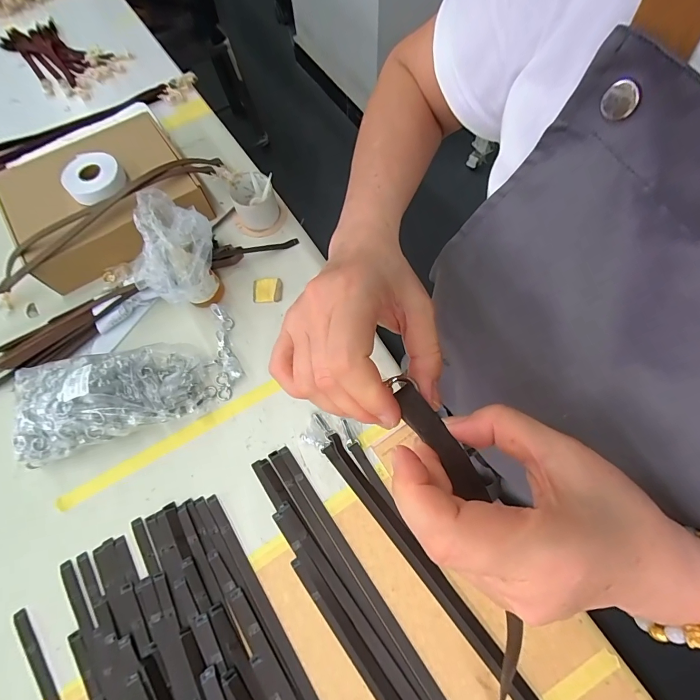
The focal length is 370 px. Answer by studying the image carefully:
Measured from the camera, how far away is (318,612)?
494 millimetres

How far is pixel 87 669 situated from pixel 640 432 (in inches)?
26.93

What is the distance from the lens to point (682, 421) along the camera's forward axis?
17.0cm

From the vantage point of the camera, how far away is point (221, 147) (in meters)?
0.90

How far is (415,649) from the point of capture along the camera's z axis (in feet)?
1.56

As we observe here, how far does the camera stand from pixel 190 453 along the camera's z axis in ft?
1.93

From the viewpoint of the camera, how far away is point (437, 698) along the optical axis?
45.1 centimetres

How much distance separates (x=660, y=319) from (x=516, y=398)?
85mm

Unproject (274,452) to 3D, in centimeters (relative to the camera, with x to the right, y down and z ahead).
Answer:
(-11.8, 16.3, 57.5)

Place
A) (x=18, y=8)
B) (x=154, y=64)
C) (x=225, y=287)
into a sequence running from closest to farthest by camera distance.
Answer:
(x=225, y=287) < (x=154, y=64) < (x=18, y=8)

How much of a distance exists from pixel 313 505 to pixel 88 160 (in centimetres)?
72.4

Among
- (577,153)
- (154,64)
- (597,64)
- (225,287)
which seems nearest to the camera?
(597,64)

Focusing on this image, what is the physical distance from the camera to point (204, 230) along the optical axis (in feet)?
1.91

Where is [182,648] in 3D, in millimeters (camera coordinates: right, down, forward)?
(-218, 392, 475)

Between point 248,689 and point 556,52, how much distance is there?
2.209ft

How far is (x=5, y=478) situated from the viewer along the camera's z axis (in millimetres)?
600

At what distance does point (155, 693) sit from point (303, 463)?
330mm

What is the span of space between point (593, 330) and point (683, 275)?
44 mm

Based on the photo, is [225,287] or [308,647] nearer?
[308,647]

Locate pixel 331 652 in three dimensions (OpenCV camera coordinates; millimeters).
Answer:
(-25, 404, 477)

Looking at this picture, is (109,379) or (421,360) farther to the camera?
(109,379)

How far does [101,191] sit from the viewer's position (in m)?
0.68

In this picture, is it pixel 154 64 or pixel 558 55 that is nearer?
pixel 558 55
